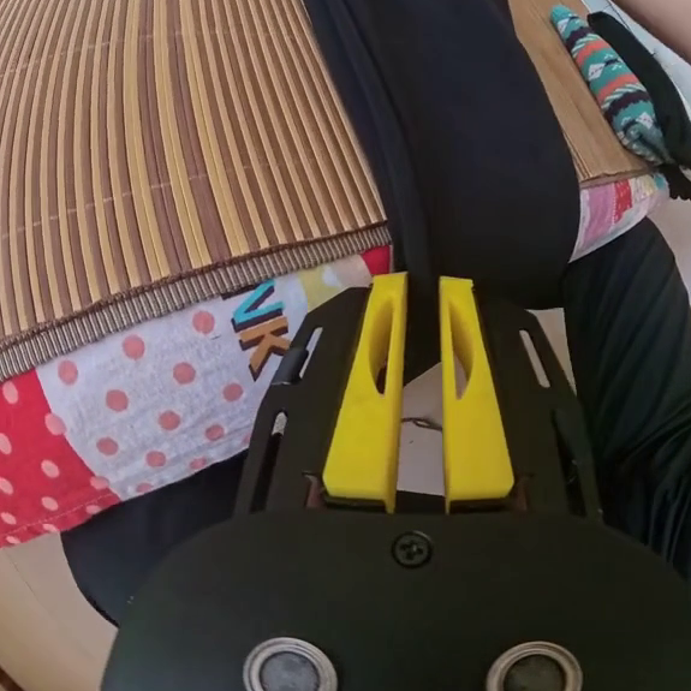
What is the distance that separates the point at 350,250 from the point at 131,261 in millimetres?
127

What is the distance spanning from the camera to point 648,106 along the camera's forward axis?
417 millimetres

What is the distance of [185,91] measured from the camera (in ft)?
0.560

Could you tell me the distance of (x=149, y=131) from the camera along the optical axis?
16.2cm

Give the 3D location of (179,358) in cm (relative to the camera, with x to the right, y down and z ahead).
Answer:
(-8.8, 0.9, 17.2)

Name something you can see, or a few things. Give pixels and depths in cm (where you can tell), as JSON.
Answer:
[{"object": "patchwork quilt", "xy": [87, 407]}, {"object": "bamboo mat", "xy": [87, 95]}, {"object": "folded patterned garment", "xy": [614, 87], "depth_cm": 45.1}, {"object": "black pants", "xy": [445, 95]}]

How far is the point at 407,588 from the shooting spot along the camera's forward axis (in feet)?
0.157

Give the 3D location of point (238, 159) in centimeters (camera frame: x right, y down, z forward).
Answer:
(-7.0, -10.7, 18.2)

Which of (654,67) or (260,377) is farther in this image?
(654,67)

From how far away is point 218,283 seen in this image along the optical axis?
0.572 feet

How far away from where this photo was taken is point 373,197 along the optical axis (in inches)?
8.54

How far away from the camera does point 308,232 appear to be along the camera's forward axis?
0.646 feet

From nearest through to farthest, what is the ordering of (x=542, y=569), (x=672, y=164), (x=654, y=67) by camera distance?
1. (x=542, y=569)
2. (x=654, y=67)
3. (x=672, y=164)

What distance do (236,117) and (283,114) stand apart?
33mm

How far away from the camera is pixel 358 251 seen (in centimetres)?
21.2

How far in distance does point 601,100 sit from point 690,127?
24.8 cm

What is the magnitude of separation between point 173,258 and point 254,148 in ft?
0.279

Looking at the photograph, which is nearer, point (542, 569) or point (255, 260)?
point (542, 569)
